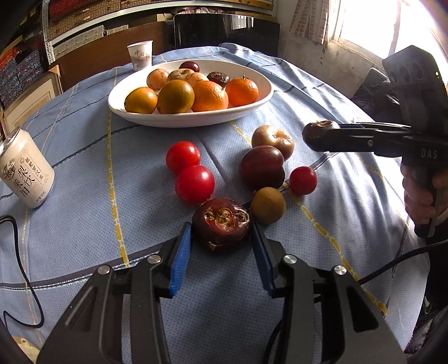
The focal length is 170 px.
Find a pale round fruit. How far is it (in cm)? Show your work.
Position in the image: (273, 139)
Edges: (253, 133), (294, 149)
Span in the image = √((294 - 253)² + (149 - 133)²) = 44 px
Actual span ≈ 4.4 cm
Depth = focal length · actual span / span in the image = 170 · 4.4 / 44 = 17.0 cm
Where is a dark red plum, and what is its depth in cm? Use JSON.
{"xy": [261, 167], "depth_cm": 13.1}
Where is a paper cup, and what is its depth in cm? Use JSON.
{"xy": [140, 55], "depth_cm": 32.0}
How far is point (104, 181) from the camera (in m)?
0.149
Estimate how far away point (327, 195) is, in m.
0.153
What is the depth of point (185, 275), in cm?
10.8
